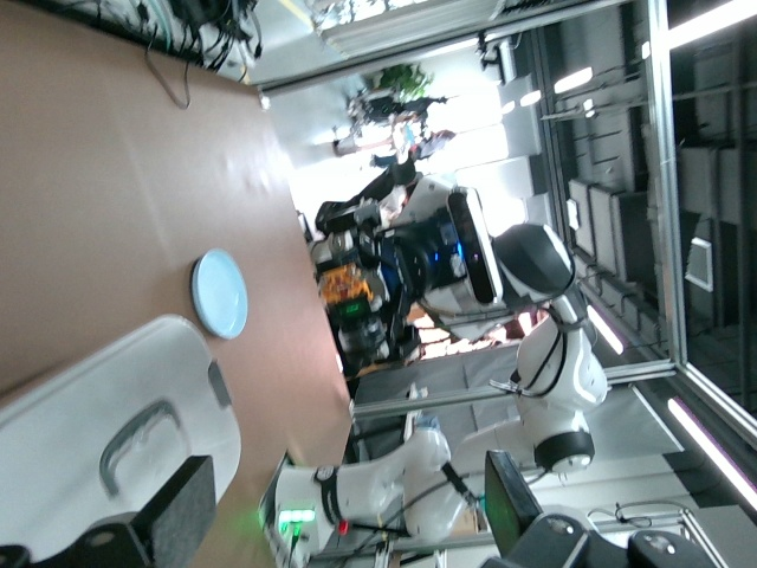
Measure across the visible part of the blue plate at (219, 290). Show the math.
True size ≈ 18.3 cm
Edge pixels: (211, 250), (228, 339)
Apparent size = √((228 − 211)² + (339 − 250)²) = 91 px
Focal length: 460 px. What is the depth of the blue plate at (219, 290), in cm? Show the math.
Depth = focal length × true size ÷ apparent size = 460 × 18.3 ÷ 91 = 92.5 cm
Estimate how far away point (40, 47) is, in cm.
64.9
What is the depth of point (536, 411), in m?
0.795
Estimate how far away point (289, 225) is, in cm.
145.2
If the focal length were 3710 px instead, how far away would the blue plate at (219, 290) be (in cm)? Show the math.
Depth = focal length × true size ÷ apparent size = 3710 × 18.3 ÷ 91 = 746.1 cm
